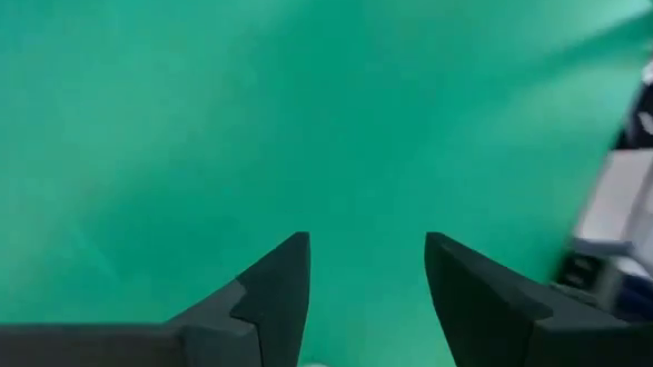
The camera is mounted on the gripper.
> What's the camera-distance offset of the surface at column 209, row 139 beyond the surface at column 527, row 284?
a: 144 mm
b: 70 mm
a
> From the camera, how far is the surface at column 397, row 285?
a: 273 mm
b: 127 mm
a
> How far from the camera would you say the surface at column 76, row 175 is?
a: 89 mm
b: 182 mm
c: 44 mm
b
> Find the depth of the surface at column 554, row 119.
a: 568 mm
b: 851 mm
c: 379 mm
c
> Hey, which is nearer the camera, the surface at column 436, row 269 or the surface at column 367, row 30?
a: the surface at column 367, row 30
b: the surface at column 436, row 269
b
